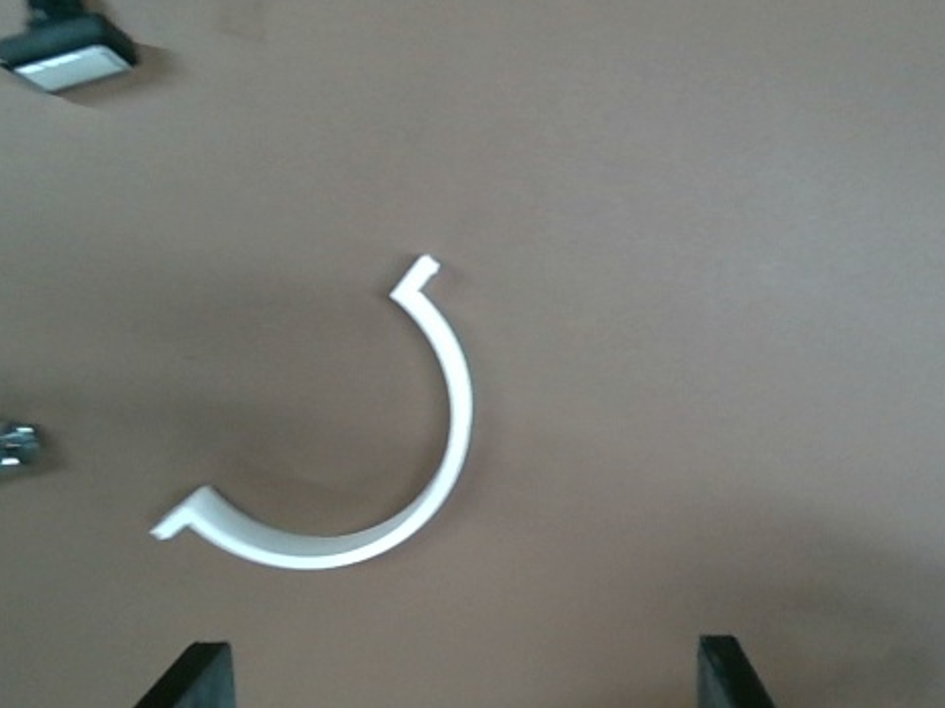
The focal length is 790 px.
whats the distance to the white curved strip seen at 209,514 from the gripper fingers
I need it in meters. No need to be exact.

about 0.27 m

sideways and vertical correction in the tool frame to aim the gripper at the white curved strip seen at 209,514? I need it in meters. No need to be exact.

left: 0.15 m; down: 0.04 m

